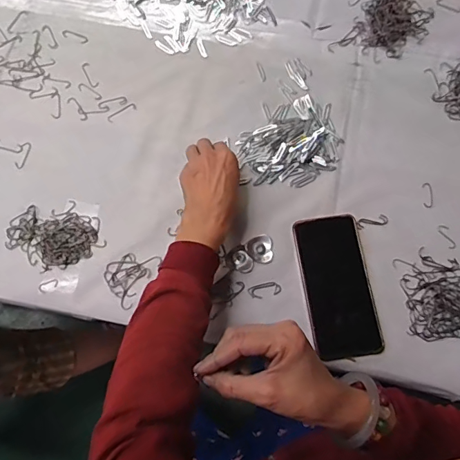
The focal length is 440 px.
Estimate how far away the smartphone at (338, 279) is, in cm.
53.4
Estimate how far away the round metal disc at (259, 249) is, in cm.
54.5
